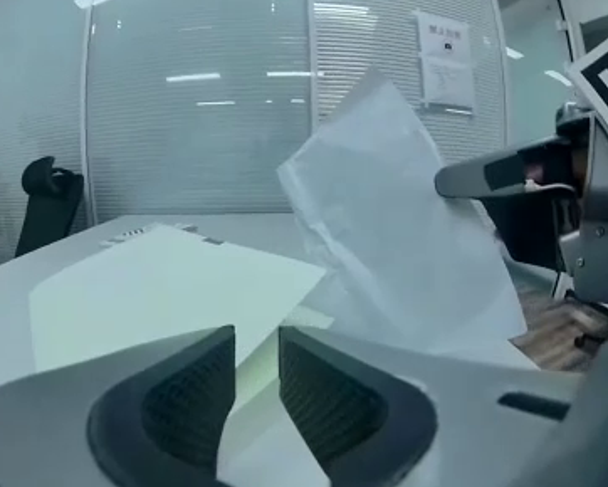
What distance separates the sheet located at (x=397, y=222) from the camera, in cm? The sheet located at (x=397, y=222) sits about 24.5 cm away.
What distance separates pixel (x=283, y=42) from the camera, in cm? Pixel (x=283, y=42) sits about 87.6 cm away.
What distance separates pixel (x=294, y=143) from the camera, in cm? Pixel (x=294, y=143) sits about 101.9 cm away.
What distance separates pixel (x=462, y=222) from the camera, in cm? Pixel (x=462, y=222) sits about 21.4 cm away.
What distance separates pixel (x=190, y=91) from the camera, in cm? Pixel (x=190, y=91) sits about 88.0 cm away.
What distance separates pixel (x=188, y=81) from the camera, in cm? Pixel (x=188, y=81) sits about 86.4 cm away.
